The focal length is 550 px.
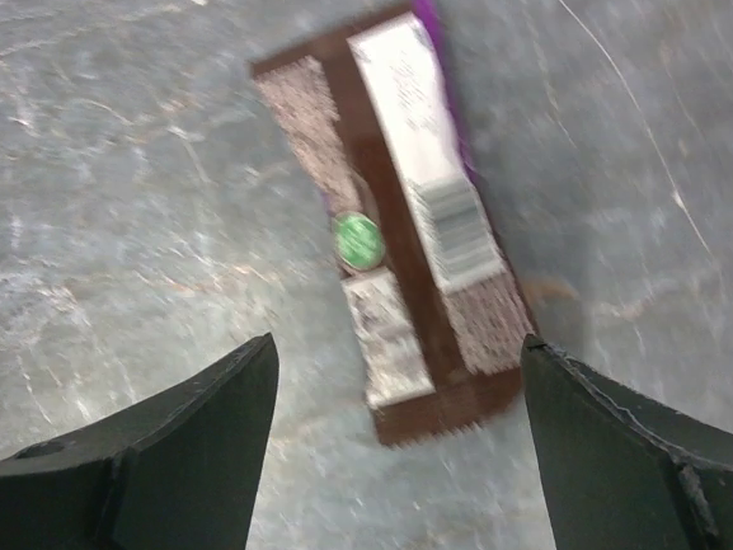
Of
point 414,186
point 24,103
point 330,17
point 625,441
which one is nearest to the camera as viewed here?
point 625,441

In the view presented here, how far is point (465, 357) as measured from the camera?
0.171 metres

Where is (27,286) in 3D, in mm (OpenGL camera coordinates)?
(-126, -4, -213)

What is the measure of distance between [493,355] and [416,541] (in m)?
0.079

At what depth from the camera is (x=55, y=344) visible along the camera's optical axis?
213mm

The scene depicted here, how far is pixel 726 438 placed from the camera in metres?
0.077

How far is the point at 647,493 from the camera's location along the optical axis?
70 mm

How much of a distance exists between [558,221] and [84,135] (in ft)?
0.558

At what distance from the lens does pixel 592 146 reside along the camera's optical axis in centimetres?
17.6

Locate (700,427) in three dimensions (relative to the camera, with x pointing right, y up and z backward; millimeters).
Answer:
(52, -24, -82)

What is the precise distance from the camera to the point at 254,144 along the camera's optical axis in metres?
0.194

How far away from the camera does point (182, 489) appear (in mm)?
87

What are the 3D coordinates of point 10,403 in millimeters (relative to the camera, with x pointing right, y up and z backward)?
(-136, -49, -218)

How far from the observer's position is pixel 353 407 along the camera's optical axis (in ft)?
0.642

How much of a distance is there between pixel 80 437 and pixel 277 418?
12.0 centimetres

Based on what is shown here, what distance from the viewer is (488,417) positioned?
0.574 ft

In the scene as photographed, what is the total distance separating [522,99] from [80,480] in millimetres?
165

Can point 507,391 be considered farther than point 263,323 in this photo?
No

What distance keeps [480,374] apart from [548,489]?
2.13 inches

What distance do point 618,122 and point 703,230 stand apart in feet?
0.148

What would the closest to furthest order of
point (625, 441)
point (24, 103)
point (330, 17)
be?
1. point (625, 441)
2. point (330, 17)
3. point (24, 103)

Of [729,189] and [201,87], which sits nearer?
[729,189]

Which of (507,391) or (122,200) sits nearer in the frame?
(507,391)
